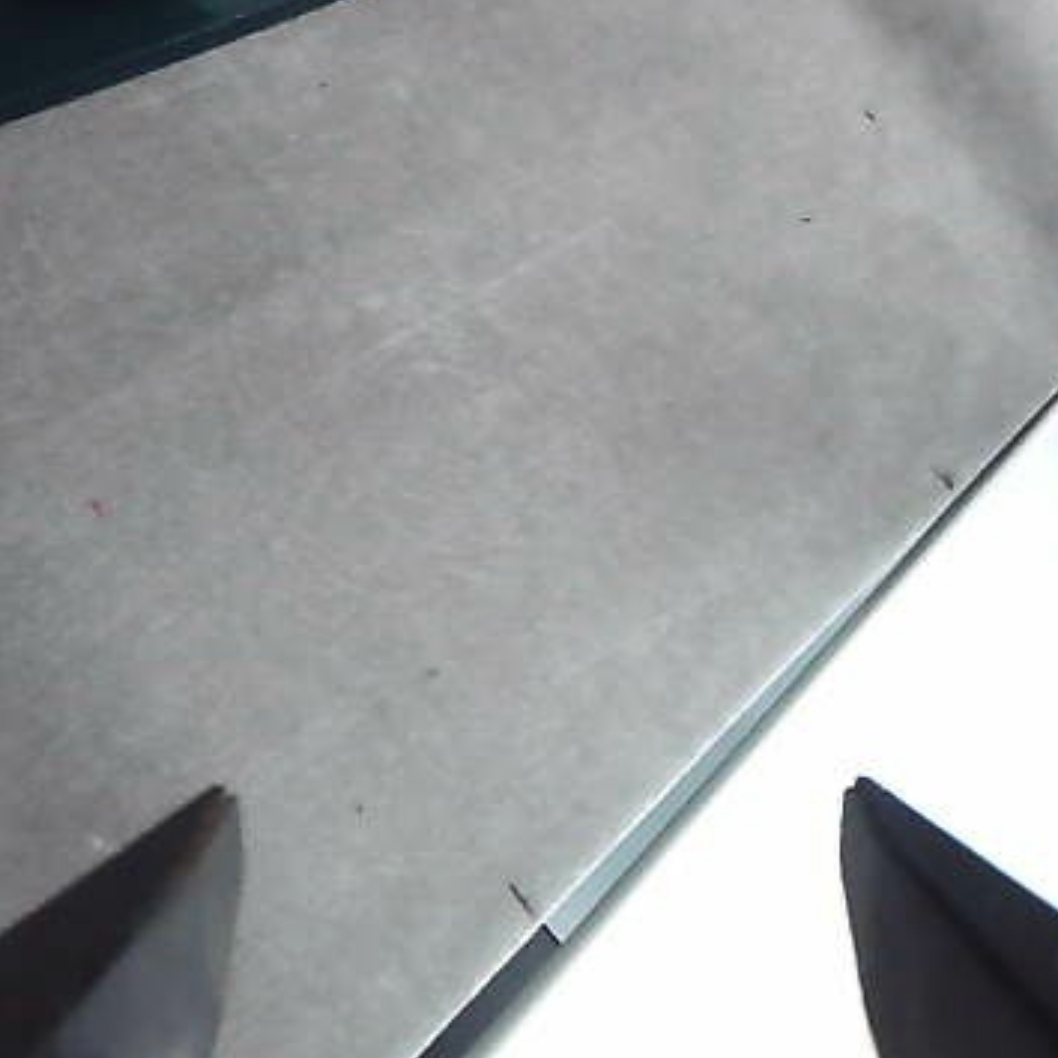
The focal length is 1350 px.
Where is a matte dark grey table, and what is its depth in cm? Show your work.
Position in the image: (464, 375)
Opposite edges: (77, 106), (682, 772)
Span in the image = √((682 − 77)² + (772 − 106)²) = 900 px
Real span ≈ 24.8 cm
Distance from the camera = focal length × real span / span in the image = 1350 × 24.8 / 900 = 37.2 cm
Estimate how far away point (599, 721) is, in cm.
36.4
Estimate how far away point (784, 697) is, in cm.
40.1
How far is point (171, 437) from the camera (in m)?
0.346
